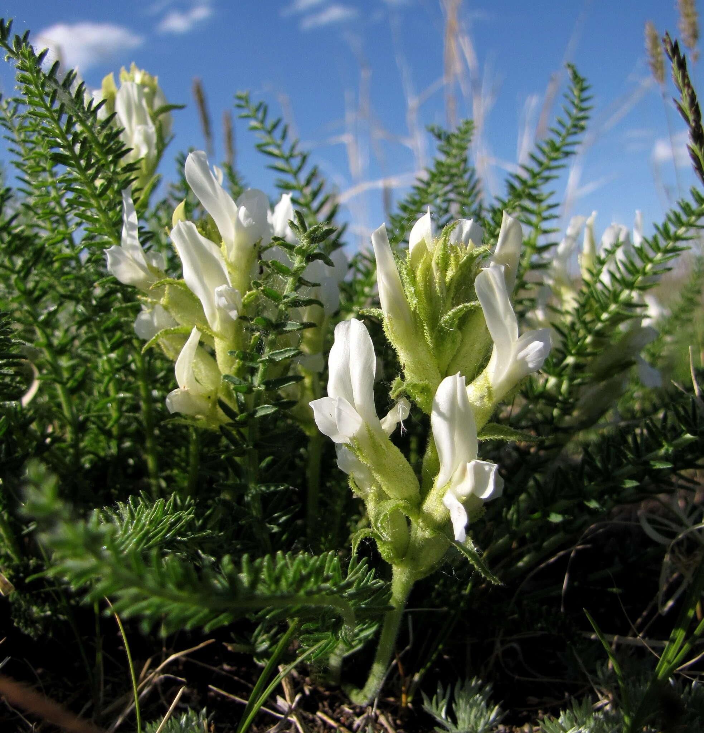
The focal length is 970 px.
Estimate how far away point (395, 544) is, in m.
0.132
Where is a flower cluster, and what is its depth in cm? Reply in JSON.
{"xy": [440, 381], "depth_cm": 13.3}
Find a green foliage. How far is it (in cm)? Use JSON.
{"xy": [190, 583], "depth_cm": 10.1}
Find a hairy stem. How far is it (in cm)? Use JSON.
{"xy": [386, 635], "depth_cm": 13.8}
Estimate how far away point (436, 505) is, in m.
0.128
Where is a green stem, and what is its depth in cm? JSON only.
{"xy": [147, 420], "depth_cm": 16.8}
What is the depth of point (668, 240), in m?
0.159
